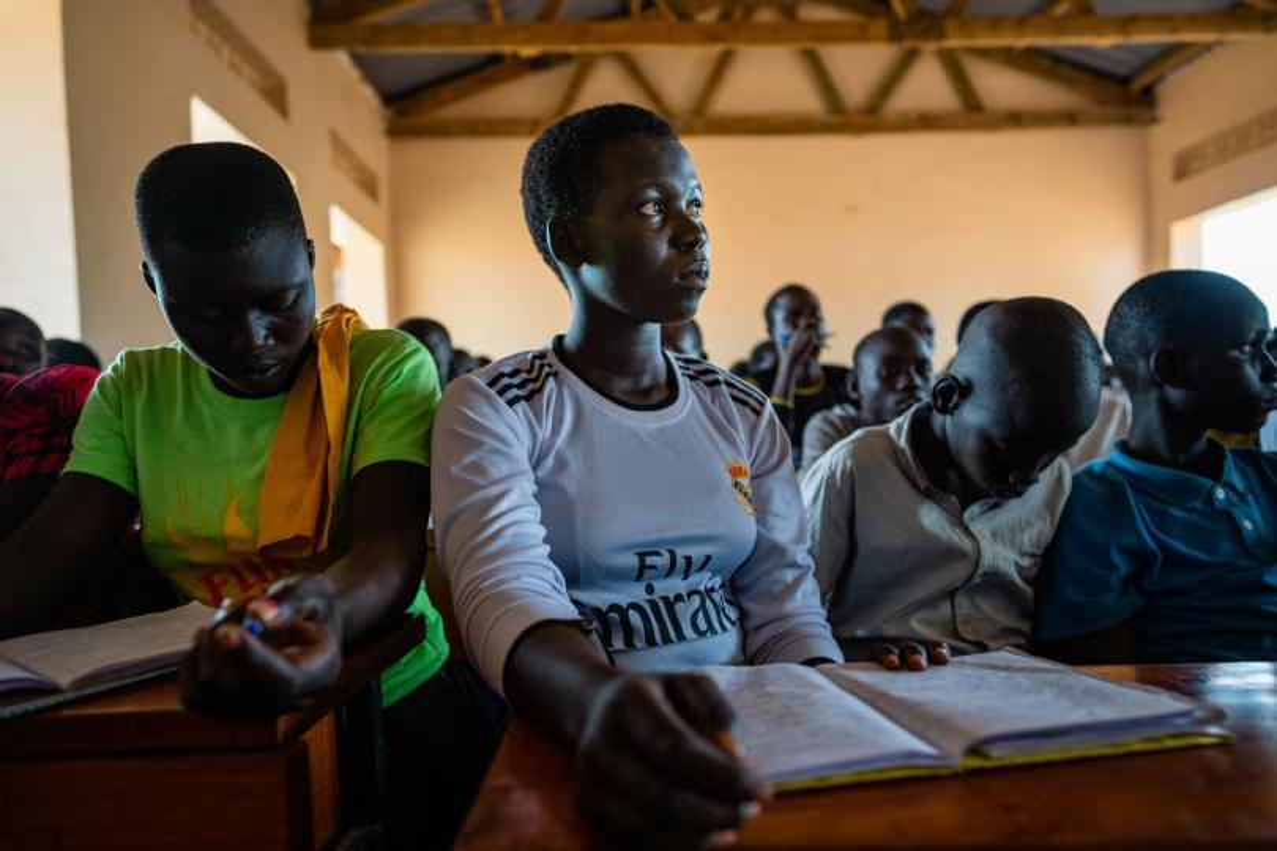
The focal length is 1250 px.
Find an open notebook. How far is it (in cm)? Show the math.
Position in the image: (946, 717)
Edges: (738, 722), (1221, 713)
Size in pixels = √((1221 − 738)² + (722 − 713)²) = 483 px
Physical size ≈ 35.2 cm
Depth = focal length × physical size ÷ size in pixels = 1250 × 35.2 ÷ 483 = 91.1 cm
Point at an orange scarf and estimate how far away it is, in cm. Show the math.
Position in the image: (311, 443)
Edges: (286, 557), (339, 304)
Size in pixels = √((339 − 286)² + (557 − 304)²) = 258 px
Physical size ≈ 27.1 cm
Depth = focal length × physical size ÷ size in pixels = 1250 × 27.1 ÷ 258 = 131.3 cm
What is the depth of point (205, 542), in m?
1.336
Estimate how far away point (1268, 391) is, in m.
1.660
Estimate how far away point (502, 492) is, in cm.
117.3
